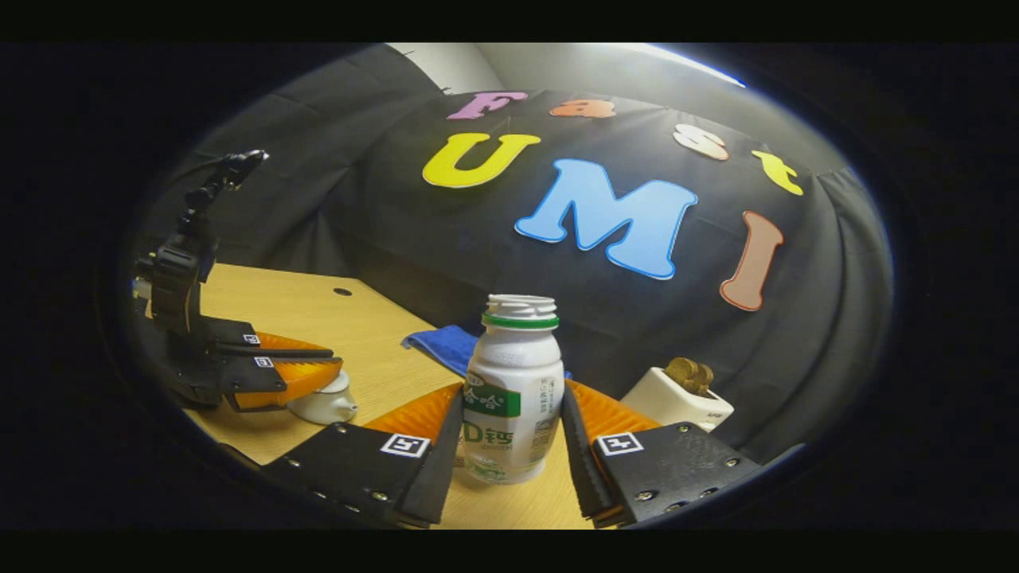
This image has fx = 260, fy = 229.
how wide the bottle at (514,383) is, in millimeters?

Best guess: 51 millimeters.

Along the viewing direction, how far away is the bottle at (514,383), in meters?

Roughly 0.117 meters.

